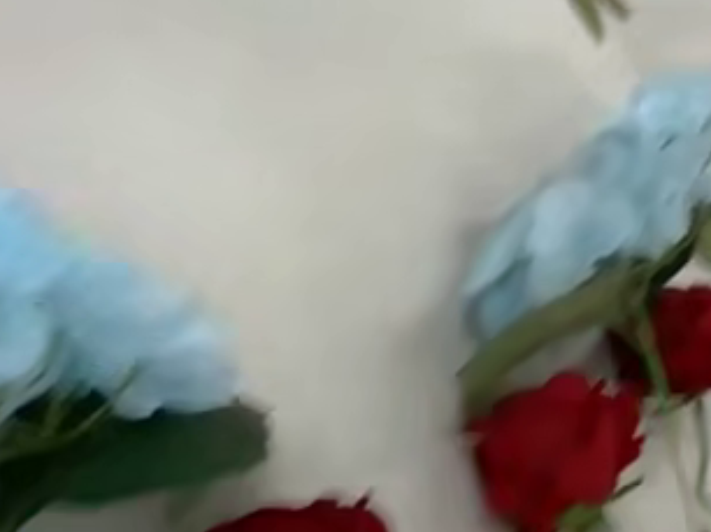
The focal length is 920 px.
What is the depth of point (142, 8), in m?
0.421
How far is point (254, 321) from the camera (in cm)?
39.3
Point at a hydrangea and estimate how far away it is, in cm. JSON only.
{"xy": [672, 147], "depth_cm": 44.7}
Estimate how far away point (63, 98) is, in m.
0.374
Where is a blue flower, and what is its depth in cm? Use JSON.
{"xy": [133, 340], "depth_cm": 28.2}
